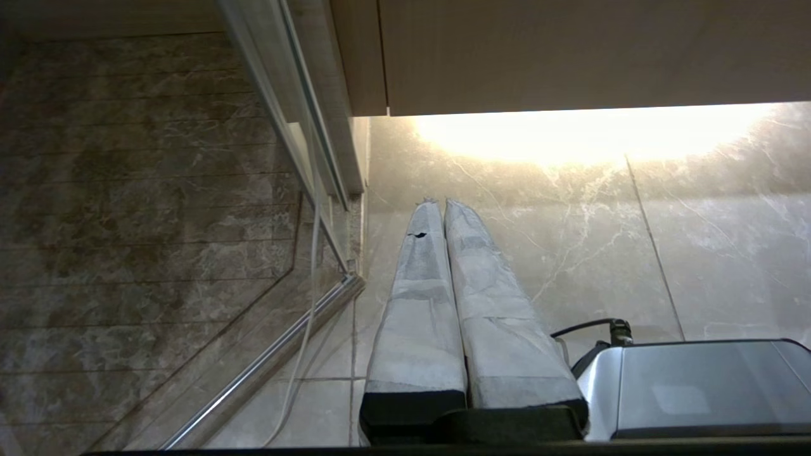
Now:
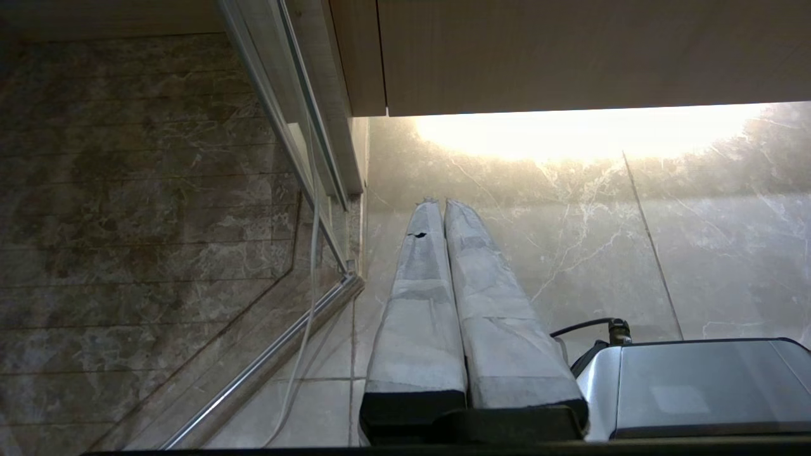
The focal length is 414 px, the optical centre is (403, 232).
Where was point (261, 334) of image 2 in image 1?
[262, 333]
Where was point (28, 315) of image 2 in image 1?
[29, 315]
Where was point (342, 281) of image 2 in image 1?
[343, 281]
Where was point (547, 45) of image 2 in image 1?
[549, 45]
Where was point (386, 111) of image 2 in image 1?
[387, 111]
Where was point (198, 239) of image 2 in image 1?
[199, 238]
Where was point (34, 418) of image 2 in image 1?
[35, 417]
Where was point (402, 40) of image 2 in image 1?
[403, 40]
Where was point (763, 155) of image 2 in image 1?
[765, 155]
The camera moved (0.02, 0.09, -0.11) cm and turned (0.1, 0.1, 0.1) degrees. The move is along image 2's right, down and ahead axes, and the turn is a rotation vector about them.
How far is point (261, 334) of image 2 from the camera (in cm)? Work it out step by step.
Match in image 1: (262, 333)
Lens distortion: small
Without the rotation = (262, 333) rotated by (-0.1, -0.1, -0.1) degrees = (261, 334)
Parallax in x = 261 − 261 = 0 px, too small to triangulate
Estimated depth ≈ 65.5 cm
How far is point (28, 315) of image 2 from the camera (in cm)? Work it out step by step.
Match in image 1: (29, 315)
Lens distortion: small
Without the rotation = (29, 315) rotated by (-0.1, -0.1, -0.1) degrees = (28, 317)
Parallax in y = 317 − 315 = 2 px, too small to triangulate
Estimated depth ≈ 66.5 cm
